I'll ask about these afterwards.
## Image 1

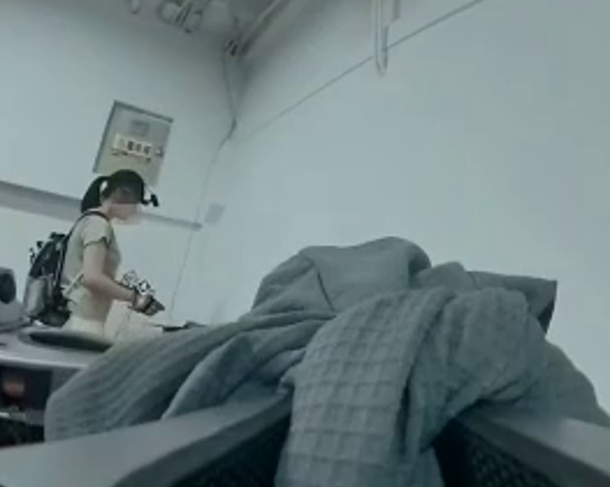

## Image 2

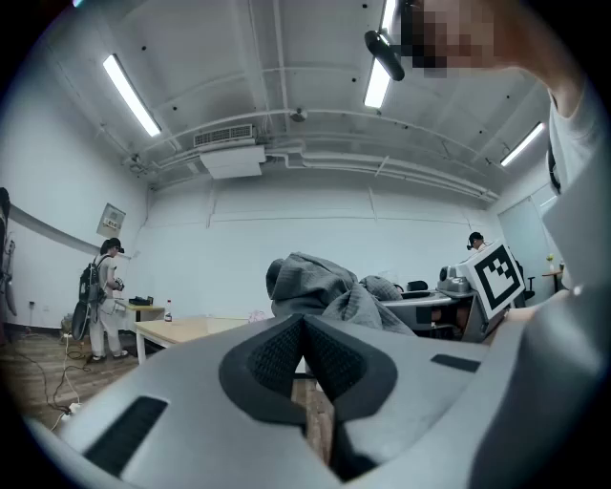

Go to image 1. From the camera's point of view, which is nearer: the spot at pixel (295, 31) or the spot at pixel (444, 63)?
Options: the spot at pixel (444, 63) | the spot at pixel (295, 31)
the spot at pixel (444, 63)

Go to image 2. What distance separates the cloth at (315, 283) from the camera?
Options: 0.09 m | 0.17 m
0.17 m

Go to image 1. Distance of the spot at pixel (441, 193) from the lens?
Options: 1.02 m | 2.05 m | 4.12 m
1.02 m

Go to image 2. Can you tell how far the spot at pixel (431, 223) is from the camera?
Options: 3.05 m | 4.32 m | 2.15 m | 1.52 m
2.15 m

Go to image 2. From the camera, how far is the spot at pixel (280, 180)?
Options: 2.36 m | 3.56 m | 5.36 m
2.36 m

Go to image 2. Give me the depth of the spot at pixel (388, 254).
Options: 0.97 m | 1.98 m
1.98 m

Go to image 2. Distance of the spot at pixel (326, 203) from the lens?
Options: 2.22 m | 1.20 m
2.22 m

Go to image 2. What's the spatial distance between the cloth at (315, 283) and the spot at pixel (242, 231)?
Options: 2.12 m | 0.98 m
2.12 m

